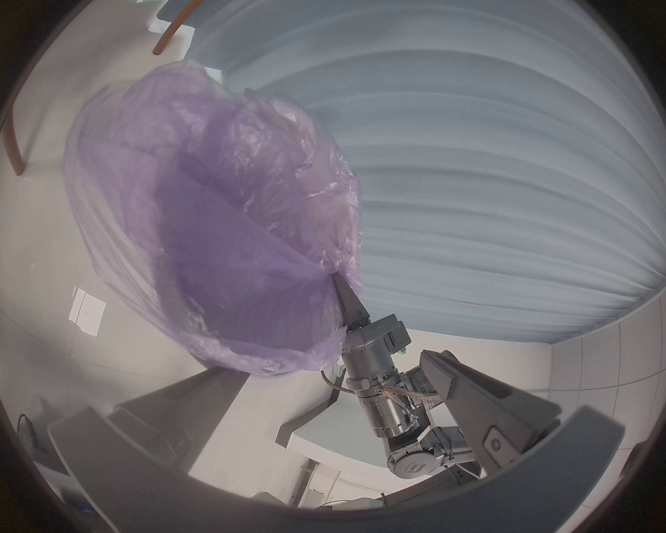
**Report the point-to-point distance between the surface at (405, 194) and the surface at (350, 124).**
About 10.3 inches.

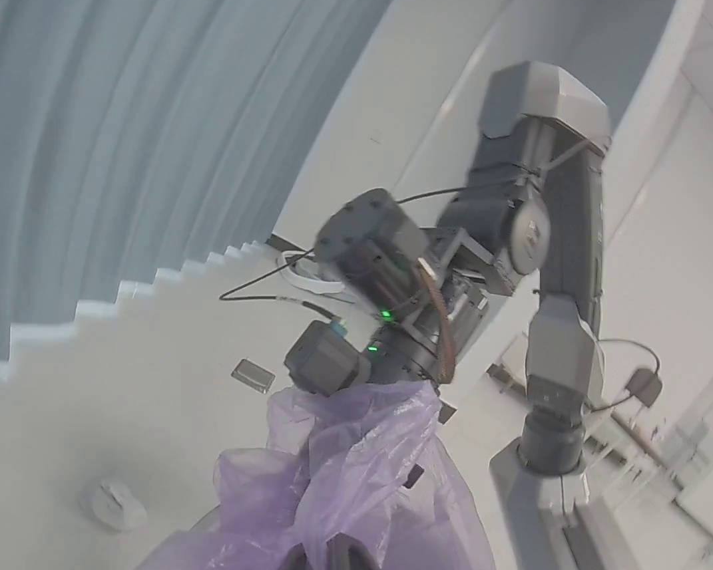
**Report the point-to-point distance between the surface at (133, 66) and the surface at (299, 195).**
About 67.3 inches.

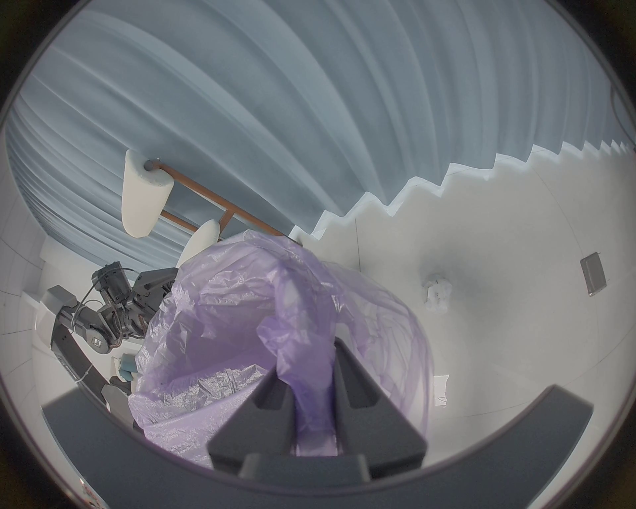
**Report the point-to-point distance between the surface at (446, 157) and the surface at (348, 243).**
About 20.4 inches.

